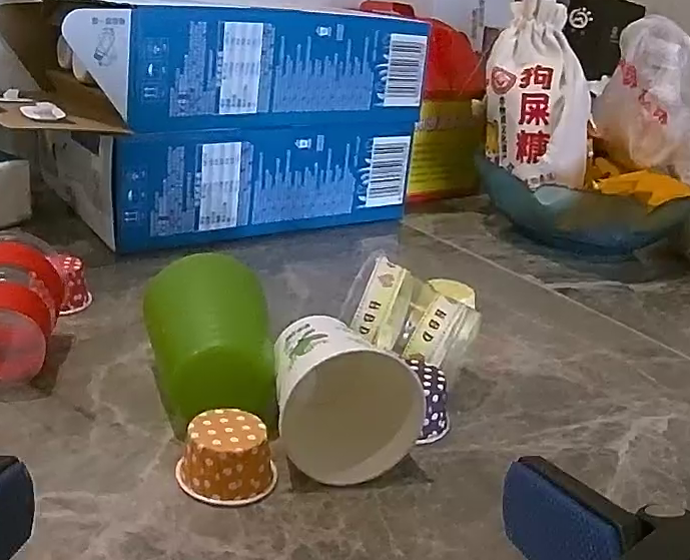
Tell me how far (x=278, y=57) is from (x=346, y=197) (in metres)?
0.160

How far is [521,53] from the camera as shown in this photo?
2.276 ft

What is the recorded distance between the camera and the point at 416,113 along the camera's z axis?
73.1 centimetres

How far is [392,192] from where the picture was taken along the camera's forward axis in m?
0.747

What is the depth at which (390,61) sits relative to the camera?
0.688 m

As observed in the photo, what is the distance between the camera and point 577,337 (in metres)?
0.545

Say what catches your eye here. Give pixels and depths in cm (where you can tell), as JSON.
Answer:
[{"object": "white paper cup", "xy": [348, 400], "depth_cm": 34.3}, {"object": "green cup", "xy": [209, 338], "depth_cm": 37.1}, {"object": "red-banded clear cup", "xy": [0, 319]}, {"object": "grey marble bench", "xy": [616, 384], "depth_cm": 48.0}, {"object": "small orange dotted cup", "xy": [225, 457], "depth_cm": 32.8}]

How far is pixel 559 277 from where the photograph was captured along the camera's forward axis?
2.138ft

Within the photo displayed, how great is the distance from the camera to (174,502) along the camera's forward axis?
33.1 cm

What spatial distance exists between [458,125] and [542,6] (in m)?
0.178

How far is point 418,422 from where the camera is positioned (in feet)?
1.165

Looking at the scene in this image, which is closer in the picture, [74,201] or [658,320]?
[658,320]

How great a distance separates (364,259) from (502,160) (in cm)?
17.5

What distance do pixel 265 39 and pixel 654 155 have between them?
39.1cm

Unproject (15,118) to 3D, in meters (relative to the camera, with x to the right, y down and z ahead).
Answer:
(-0.256, -0.129, 0.538)

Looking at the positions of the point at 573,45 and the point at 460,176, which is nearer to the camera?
the point at 460,176

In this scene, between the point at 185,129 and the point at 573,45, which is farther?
the point at 573,45

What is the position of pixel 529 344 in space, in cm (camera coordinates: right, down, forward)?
(13.3, 4.5, 52.7)
